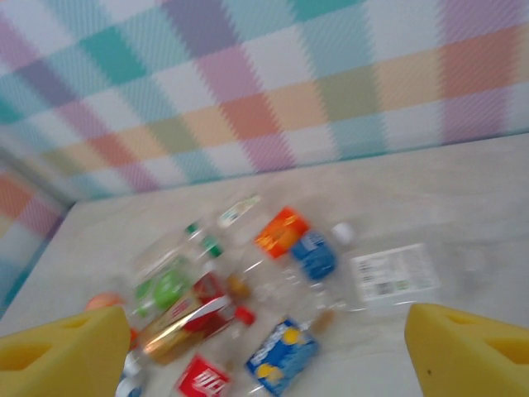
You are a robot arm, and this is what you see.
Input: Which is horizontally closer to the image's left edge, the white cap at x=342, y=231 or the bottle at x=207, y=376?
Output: the bottle
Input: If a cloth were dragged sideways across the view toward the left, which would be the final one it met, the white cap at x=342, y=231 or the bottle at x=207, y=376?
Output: the bottle
